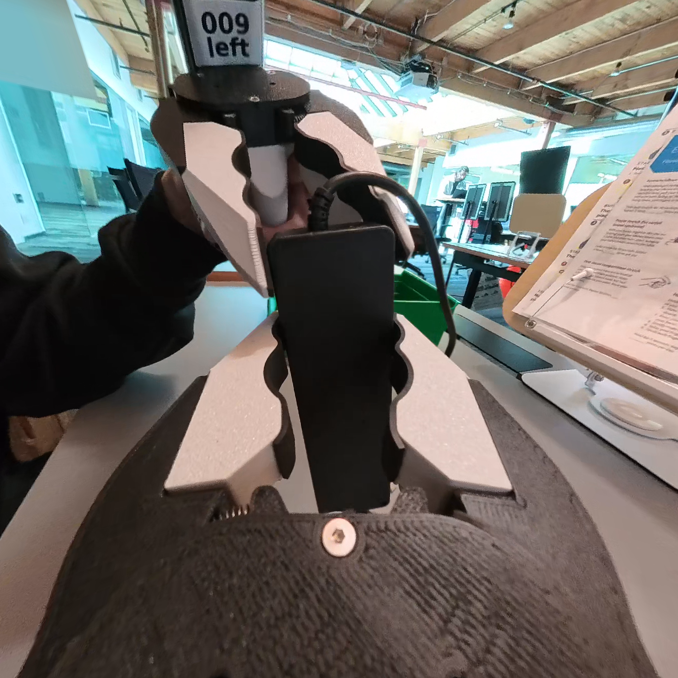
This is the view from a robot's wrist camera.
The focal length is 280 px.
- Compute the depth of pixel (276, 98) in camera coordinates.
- 14.8 cm
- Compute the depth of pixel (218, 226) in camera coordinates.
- 10.6 cm
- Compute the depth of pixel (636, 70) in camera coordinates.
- 474.0 cm
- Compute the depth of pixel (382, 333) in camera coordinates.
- 11.9 cm
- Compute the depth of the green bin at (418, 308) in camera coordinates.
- 43.1 cm
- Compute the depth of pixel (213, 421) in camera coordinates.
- 7.5 cm
